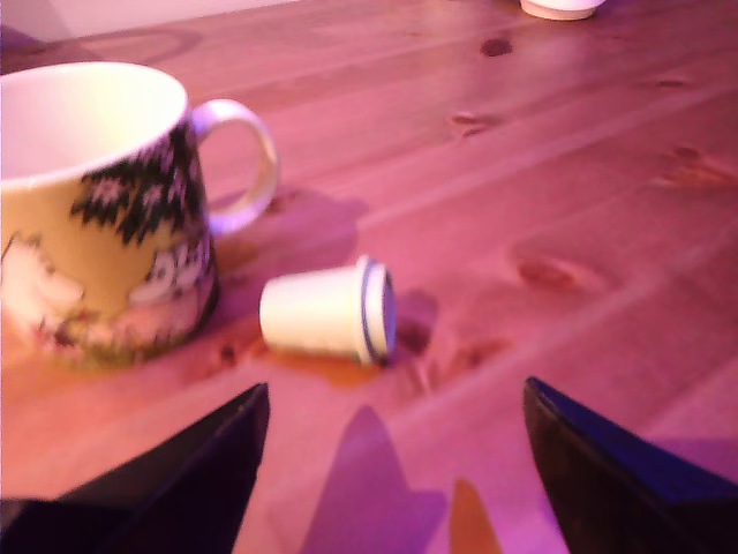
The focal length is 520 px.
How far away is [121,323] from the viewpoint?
0.169m

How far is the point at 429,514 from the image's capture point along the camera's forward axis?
148 millimetres

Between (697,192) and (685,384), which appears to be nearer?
(685,384)

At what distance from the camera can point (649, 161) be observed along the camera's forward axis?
0.295 m

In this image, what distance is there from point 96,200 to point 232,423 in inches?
2.91

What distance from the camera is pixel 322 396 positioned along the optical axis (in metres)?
0.178

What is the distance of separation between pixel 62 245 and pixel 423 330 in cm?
12.2

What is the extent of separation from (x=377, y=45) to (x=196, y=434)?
404mm

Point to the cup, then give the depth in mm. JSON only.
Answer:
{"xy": [97, 221], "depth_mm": 144}

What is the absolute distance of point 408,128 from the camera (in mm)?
327

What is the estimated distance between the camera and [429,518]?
0.482 ft

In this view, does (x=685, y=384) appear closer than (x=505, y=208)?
Yes

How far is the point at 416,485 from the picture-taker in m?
0.154

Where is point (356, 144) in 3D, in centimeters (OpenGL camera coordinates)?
(-0.6, 7.9, -31.1)

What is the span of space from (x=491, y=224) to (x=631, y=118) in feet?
0.512

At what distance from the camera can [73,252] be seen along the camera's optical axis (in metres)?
0.146

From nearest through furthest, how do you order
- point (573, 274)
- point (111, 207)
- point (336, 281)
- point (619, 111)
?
point (111, 207) → point (336, 281) → point (573, 274) → point (619, 111)

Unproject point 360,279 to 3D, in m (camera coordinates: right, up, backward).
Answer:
(-0.002, -0.001, -0.171)

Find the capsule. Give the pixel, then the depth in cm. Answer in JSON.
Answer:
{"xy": [328, 313], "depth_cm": 17.2}
